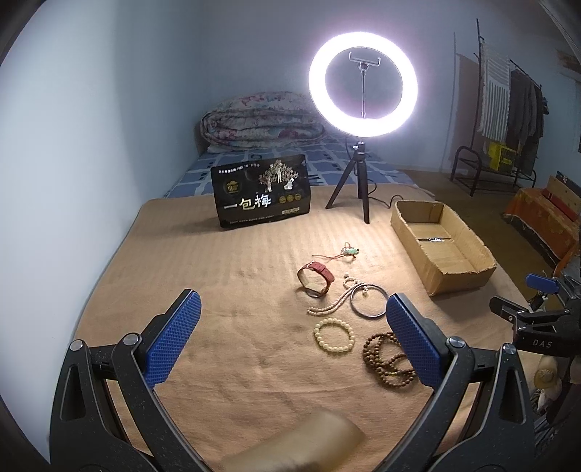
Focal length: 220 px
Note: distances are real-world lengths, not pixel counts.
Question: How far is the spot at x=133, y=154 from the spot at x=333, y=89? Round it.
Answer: 61 cm

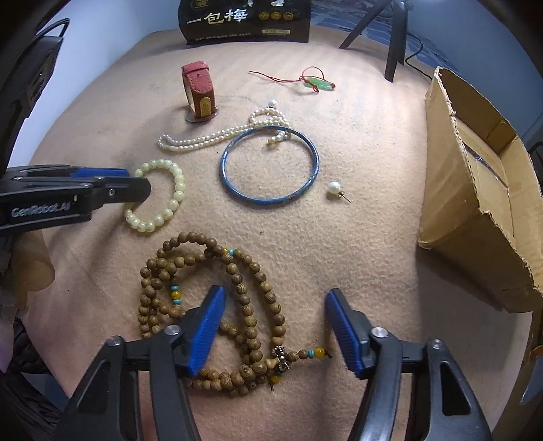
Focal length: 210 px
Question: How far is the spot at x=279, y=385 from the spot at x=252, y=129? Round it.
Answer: 18 cm

